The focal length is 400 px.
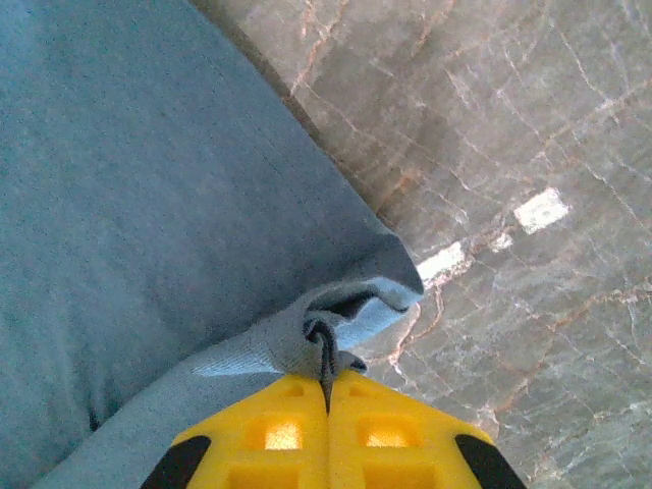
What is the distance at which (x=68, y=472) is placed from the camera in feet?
0.654

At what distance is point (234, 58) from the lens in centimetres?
12.7

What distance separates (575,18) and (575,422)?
158mm

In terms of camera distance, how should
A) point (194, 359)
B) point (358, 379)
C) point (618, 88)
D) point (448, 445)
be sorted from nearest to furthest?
point (448, 445), point (358, 379), point (618, 88), point (194, 359)

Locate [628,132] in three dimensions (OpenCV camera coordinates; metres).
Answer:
(0.093, -0.034, 0.123)

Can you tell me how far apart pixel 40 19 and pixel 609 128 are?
0.612 ft

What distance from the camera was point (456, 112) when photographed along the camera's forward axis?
0.127m

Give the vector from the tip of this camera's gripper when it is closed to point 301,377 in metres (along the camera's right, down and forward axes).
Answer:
(-0.007, -0.005, -0.006)

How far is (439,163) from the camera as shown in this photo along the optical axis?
134mm

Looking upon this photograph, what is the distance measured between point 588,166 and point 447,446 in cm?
11.0

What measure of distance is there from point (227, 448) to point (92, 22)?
137 millimetres

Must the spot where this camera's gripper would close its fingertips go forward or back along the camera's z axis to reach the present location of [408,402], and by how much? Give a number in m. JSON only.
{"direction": "back", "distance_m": 0.019}

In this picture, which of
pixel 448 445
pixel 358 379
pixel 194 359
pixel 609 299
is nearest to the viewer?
pixel 448 445

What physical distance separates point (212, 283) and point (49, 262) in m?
0.072

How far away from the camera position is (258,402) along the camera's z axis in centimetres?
7.5

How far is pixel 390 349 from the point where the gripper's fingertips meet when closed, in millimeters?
80

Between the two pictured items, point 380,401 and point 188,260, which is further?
point 188,260

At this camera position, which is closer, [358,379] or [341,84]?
[358,379]

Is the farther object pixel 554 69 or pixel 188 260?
pixel 188 260

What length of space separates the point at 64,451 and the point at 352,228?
7.72 inches

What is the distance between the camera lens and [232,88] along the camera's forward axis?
0.131 metres

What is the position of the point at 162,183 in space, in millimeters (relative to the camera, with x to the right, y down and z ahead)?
(-63, -22, 149)

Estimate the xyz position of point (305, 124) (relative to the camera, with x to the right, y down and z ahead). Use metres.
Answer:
(-0.009, -0.039, 0.135)

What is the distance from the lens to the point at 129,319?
174 mm

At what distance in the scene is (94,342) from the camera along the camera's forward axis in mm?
181

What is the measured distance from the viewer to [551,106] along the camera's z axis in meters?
0.122

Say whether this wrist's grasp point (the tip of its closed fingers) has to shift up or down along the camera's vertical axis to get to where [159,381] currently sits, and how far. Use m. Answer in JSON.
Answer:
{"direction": "down", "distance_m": 0.026}
